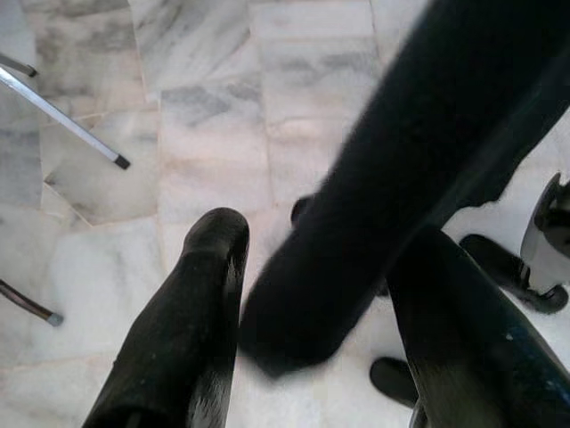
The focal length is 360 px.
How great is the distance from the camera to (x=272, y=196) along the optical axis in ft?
2.637

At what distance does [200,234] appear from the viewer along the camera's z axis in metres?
0.080

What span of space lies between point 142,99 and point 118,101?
0.070 metres

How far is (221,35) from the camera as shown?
950mm

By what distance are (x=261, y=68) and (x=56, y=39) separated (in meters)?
0.645

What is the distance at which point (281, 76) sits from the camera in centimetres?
88.4

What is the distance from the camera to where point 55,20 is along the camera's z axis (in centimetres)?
107.4

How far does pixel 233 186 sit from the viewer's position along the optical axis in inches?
32.52

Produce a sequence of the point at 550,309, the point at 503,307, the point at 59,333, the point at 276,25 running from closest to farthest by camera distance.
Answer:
the point at 503,307 → the point at 550,309 → the point at 59,333 → the point at 276,25

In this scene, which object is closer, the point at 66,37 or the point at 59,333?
the point at 59,333

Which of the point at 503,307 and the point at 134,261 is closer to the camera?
the point at 503,307

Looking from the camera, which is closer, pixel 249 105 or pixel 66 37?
pixel 249 105

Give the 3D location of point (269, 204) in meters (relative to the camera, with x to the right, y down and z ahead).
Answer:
(-0.041, -0.020, 0.800)

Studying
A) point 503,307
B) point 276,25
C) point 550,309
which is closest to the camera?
point 503,307

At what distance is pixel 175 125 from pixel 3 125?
0.523 metres

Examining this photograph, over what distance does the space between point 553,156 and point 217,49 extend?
2.668ft

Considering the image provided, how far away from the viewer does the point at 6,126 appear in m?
1.000

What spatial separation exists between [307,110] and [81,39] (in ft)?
2.344

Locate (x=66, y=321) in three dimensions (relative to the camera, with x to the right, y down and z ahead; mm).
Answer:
(-501, 243, 814)

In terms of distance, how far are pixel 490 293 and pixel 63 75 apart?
122.6cm

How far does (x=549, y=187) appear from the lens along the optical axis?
40.1 cm

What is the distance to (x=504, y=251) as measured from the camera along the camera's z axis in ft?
2.155

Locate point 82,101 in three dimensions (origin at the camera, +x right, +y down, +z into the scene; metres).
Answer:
(-0.556, -0.304, 0.974)
